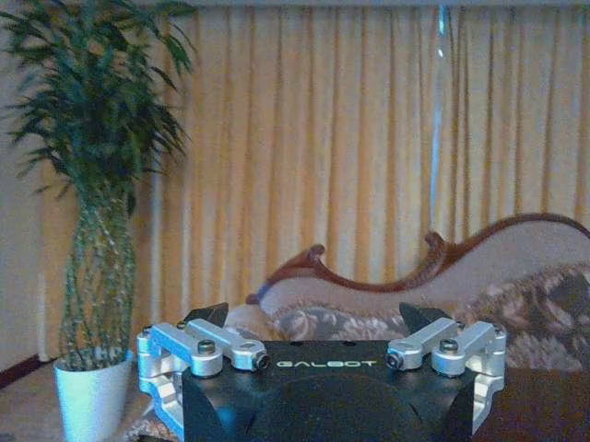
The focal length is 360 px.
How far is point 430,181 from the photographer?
2.24 metres

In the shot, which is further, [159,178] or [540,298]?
[159,178]

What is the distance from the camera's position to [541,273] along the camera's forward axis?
149.3 centimetres

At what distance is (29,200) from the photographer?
7.406 ft

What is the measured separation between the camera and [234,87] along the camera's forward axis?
2301mm

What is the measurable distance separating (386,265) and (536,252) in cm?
84.4

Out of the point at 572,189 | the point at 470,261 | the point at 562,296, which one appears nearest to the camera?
the point at 562,296

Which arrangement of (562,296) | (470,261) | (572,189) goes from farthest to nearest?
(572,189)
(470,261)
(562,296)

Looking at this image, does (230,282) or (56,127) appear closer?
(56,127)

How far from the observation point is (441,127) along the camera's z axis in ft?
7.35

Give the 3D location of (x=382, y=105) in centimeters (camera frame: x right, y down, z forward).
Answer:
(53.3, -75.3, 225.8)

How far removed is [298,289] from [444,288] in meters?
0.69

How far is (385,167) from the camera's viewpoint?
7.441ft

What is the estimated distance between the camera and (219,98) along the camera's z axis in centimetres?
230.7

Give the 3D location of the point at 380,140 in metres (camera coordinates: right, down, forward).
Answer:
(0.522, -0.535, 2.264)

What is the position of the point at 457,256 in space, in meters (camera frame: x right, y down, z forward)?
(0.786, 0.149, 1.765)

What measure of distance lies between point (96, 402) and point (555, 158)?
9.385 feet

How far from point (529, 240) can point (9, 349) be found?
9.608 feet

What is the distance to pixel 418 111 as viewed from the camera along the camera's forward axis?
2244 mm

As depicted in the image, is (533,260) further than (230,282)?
No

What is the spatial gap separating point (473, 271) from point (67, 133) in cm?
192.8

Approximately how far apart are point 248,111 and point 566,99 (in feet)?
6.50

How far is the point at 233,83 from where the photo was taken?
2.30 meters
